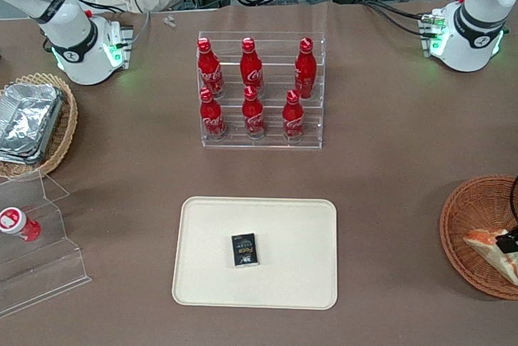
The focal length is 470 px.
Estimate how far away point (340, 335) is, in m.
1.012
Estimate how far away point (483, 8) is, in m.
1.068
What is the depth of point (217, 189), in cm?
115.8
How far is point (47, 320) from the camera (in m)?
1.053
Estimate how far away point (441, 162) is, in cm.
115.6
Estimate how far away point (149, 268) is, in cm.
108.7
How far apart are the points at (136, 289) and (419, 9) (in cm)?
107.0
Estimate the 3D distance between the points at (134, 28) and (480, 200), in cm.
105.2
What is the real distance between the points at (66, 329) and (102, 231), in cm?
23.4
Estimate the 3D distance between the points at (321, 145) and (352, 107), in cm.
13.9
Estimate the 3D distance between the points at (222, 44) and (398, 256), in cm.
74.9
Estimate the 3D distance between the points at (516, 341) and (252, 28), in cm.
103.3
